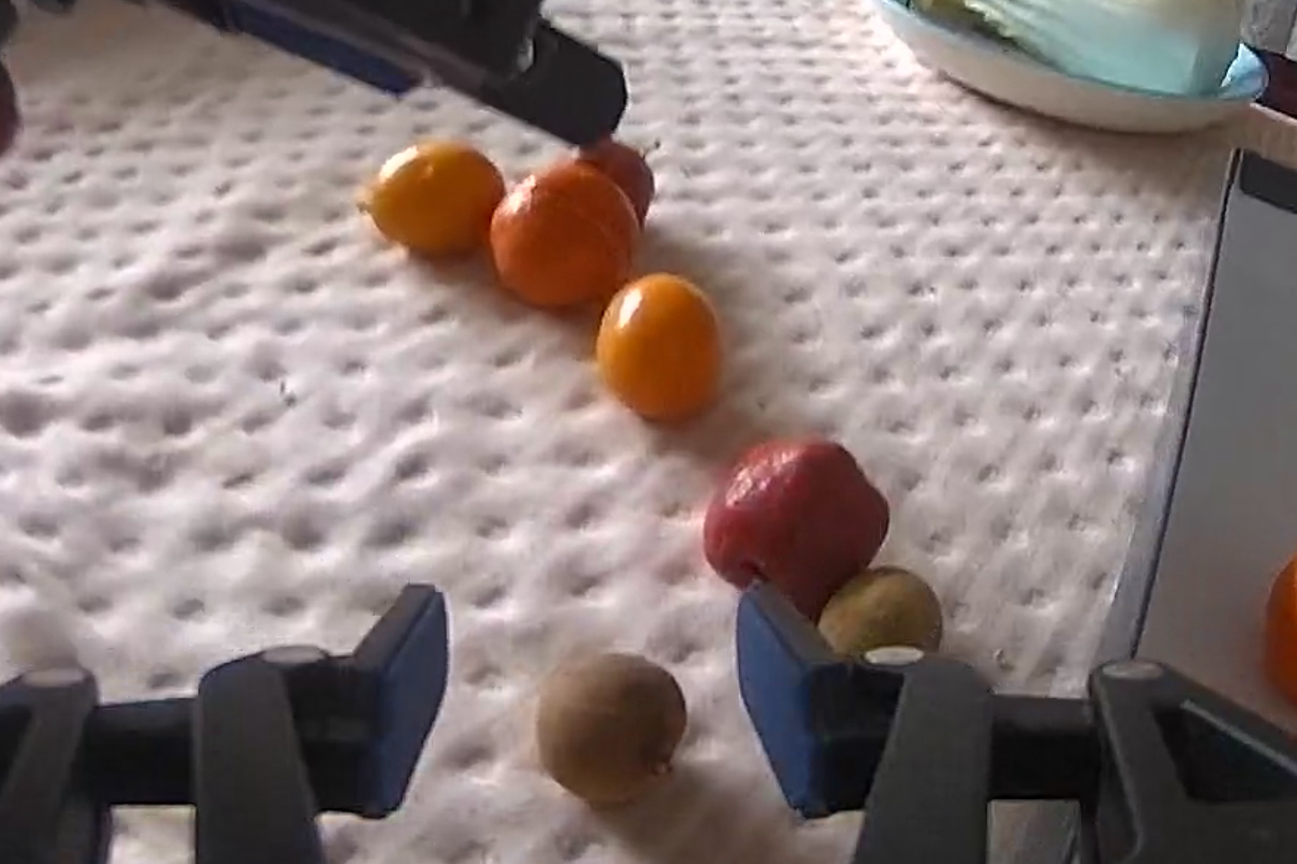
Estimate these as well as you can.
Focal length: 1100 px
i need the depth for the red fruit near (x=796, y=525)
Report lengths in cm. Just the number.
19.9
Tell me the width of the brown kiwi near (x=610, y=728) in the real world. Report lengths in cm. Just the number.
2.5
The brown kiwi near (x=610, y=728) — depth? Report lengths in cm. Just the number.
16.7
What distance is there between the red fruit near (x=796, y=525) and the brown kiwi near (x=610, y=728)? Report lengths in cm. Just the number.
5.5
